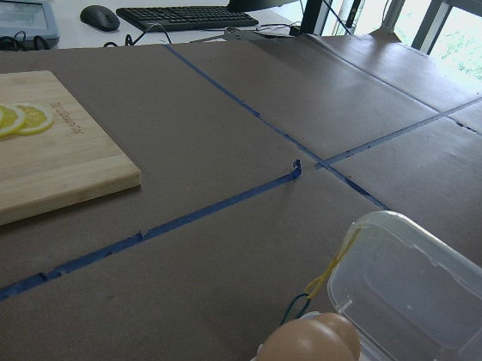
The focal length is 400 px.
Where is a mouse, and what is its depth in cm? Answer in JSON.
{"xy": [100, 17], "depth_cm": 96.1}
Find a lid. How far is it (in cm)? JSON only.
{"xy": [430, 313], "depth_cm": 24.3}
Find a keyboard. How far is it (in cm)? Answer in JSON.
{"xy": [192, 17], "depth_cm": 117.1}
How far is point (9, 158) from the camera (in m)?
0.37
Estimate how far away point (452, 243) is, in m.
0.46
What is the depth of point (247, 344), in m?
0.30
